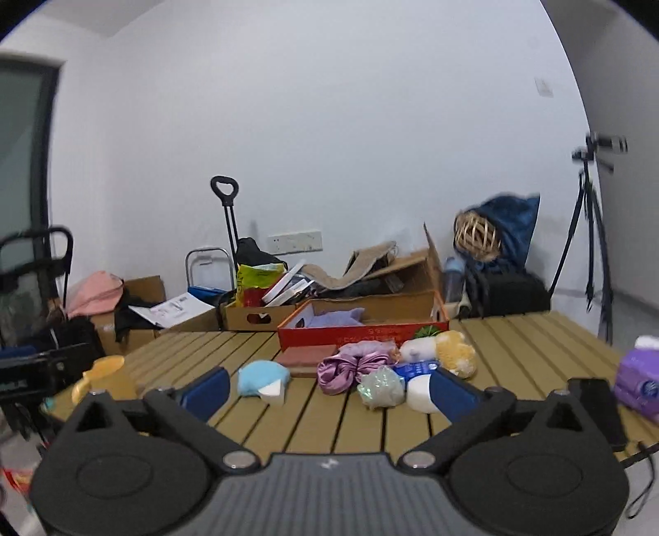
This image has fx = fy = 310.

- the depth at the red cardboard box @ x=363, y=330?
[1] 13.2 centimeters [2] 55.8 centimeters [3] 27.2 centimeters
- 2
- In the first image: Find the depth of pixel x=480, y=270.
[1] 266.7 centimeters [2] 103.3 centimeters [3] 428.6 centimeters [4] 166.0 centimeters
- 2
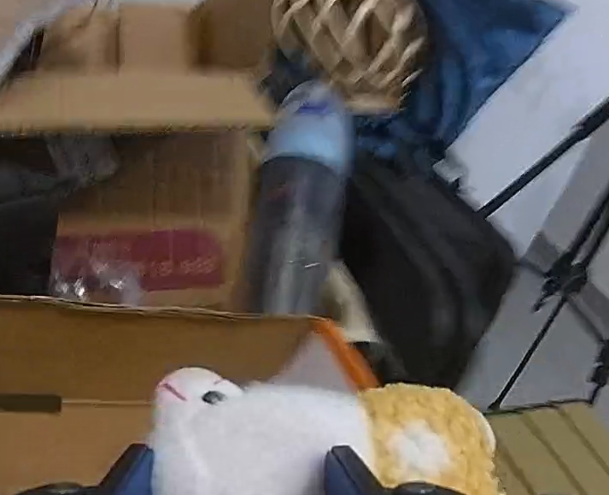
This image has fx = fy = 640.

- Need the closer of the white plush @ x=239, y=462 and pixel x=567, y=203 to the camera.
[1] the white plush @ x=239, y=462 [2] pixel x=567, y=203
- 1
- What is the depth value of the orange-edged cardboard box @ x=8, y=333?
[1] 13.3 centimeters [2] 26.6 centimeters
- 2
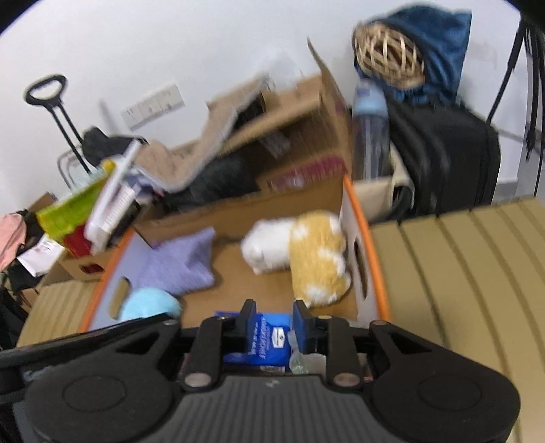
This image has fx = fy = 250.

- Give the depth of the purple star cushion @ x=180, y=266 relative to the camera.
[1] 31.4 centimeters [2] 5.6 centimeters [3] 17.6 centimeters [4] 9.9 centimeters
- 1
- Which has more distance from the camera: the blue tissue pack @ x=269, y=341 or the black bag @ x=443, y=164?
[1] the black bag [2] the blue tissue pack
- 1
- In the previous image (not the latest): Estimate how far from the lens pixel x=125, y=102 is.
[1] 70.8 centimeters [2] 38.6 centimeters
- 2
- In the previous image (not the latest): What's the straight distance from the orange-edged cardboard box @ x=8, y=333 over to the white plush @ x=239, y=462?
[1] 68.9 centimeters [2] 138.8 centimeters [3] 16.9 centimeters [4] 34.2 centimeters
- 3
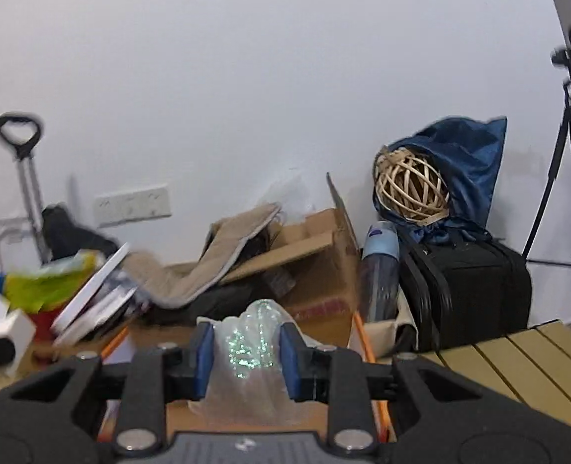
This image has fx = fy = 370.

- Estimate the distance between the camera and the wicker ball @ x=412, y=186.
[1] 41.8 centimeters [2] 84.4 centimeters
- 2
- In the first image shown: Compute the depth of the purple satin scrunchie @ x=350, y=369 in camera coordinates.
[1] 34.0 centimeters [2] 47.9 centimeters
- 2
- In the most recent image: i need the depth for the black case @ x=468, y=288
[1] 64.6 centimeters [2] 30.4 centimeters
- 1
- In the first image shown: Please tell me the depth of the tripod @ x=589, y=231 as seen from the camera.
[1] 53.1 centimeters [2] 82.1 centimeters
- 2
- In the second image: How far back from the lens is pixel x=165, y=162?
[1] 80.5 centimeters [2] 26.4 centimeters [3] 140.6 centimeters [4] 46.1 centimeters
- 4
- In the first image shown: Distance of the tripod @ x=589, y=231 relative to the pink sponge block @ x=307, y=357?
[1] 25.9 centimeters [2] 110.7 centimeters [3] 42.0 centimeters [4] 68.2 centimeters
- 2
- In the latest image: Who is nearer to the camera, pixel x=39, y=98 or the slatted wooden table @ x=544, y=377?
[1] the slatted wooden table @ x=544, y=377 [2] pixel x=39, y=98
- 1
